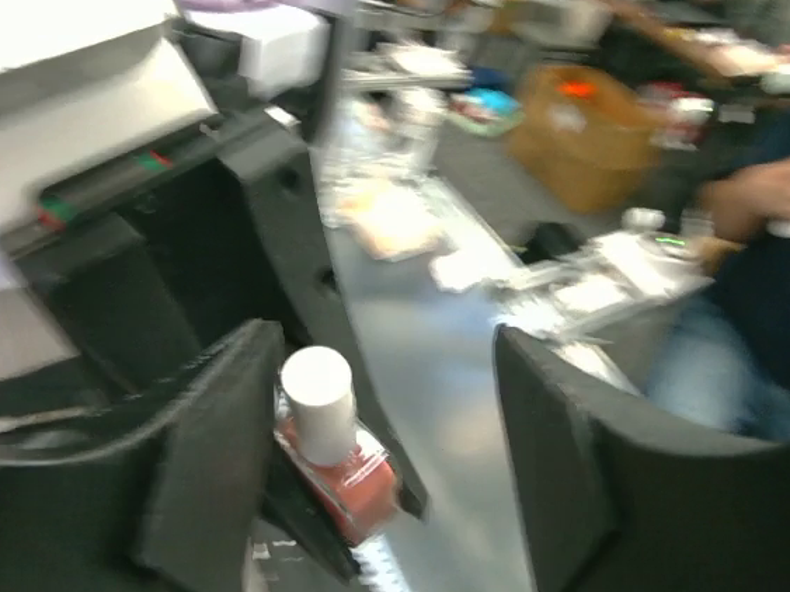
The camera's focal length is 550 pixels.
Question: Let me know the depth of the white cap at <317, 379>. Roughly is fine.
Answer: 5 in

